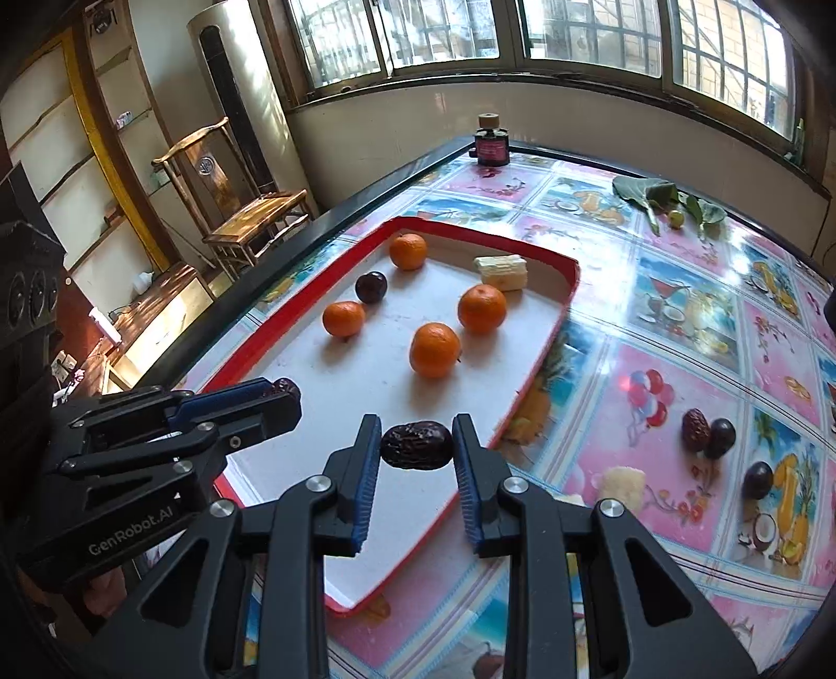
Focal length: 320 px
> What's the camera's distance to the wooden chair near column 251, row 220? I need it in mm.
1217 millimeters.
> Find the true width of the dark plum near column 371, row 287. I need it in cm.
2.8 centimeters.
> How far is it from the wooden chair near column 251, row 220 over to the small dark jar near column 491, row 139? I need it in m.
1.177 meters.
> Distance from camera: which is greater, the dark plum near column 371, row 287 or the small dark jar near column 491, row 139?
The small dark jar.
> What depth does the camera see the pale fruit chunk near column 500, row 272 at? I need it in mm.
244 millimeters.
